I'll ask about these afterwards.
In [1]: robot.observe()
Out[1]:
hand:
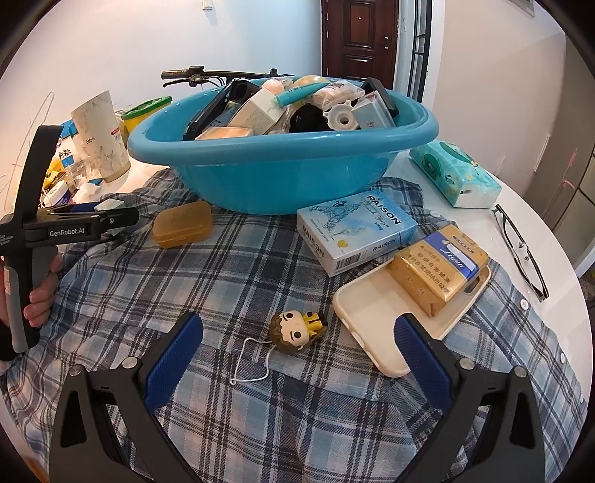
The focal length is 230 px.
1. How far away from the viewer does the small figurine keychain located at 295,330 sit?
about 12.7 cm
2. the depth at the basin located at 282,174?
about 14.8 cm
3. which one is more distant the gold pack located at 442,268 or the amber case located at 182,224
the amber case
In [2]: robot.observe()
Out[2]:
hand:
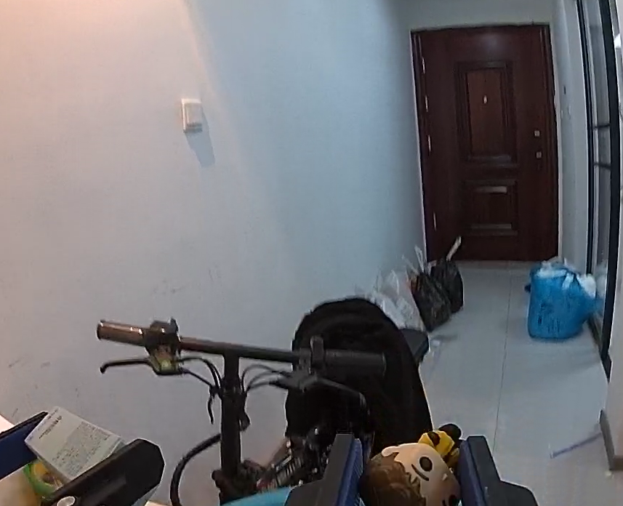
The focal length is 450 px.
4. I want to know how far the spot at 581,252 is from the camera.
about 264.9 cm
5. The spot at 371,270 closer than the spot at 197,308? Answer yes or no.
no
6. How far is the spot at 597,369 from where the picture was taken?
about 179.3 cm
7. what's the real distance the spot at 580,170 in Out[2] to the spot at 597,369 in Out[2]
about 141.6 cm
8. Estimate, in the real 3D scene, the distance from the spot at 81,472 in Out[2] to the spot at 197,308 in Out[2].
about 115.1 cm
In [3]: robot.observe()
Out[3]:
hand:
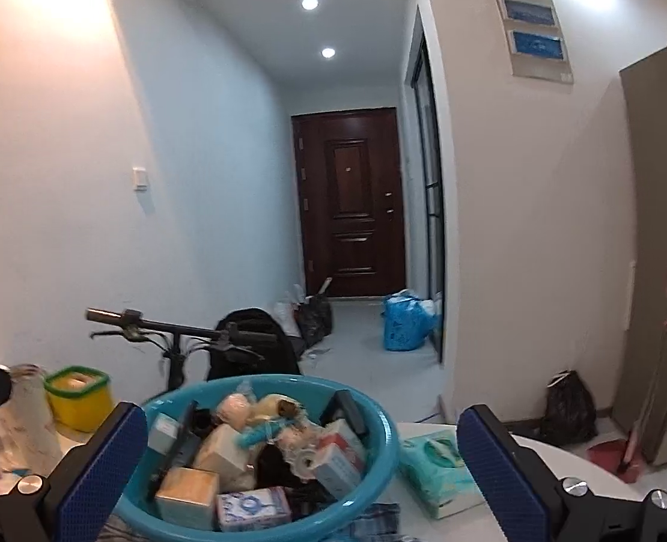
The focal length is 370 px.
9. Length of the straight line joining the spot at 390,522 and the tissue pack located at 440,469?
about 8.2 cm
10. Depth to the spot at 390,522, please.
about 33.5 cm
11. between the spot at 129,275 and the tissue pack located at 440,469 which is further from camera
the spot at 129,275
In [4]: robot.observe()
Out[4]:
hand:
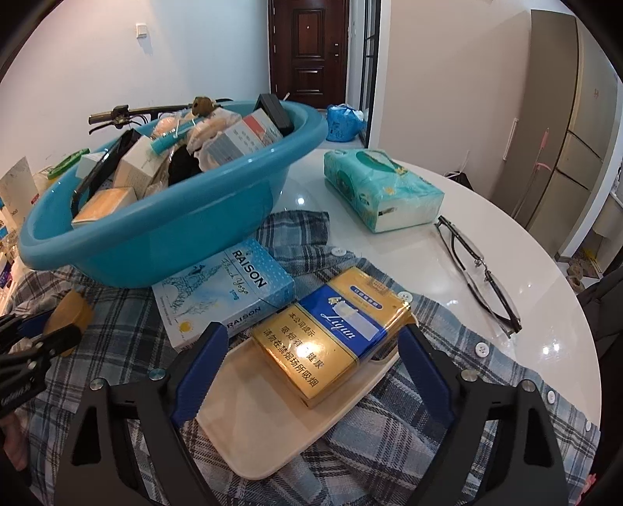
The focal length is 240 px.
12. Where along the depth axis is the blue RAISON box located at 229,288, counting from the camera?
about 14.3 cm
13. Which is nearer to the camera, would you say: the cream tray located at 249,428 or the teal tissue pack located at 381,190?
the cream tray
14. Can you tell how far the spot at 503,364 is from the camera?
about 12.5 cm
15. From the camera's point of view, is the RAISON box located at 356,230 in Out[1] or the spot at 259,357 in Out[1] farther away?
the RAISON box located at 356,230 in Out[1]
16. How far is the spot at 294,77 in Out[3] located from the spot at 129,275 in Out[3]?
about 295.5 cm
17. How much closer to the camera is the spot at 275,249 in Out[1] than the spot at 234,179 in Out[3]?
212.5 cm
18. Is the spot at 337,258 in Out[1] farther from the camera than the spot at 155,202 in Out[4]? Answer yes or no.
yes
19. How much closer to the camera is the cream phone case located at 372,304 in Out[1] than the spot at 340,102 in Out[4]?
301.8 cm
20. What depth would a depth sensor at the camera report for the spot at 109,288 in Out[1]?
about 16.5 cm
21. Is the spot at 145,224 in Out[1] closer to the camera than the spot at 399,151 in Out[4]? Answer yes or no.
yes
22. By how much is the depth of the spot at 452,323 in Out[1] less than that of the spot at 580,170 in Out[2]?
242.2 cm
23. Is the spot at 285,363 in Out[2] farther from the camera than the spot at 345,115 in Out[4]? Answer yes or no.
no
